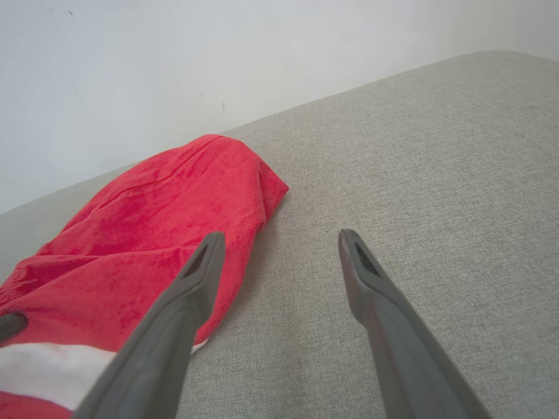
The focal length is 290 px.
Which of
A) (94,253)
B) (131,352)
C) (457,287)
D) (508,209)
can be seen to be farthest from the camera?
(94,253)

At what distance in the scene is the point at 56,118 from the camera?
0.655 m

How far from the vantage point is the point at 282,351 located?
168mm

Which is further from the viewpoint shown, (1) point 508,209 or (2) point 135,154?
(2) point 135,154

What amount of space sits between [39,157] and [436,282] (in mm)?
880

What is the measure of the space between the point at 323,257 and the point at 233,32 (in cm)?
52.9

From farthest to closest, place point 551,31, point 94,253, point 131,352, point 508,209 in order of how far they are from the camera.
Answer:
1. point 551,31
2. point 94,253
3. point 508,209
4. point 131,352

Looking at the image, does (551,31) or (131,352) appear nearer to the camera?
(131,352)

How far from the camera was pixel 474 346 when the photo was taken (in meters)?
0.137

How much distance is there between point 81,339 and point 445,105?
1.263ft

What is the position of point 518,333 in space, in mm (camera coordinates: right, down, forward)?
(125, 64, 134)

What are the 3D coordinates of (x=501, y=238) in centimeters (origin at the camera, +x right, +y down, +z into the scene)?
(14.3, 1.8, 17.2)

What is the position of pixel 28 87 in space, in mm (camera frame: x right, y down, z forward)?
(-527, -258, 618)

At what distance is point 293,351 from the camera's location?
6.52 inches

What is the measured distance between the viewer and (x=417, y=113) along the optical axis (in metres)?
0.309

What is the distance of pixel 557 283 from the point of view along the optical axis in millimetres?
143

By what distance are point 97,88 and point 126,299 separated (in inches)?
23.91

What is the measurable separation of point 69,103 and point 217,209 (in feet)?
2.059

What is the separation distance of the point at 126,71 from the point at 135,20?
0.099m

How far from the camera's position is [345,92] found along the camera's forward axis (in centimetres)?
43.5

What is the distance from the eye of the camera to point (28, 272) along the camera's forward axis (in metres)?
0.195

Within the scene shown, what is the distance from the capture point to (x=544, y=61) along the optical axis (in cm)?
33.7

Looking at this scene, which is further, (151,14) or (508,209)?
(151,14)
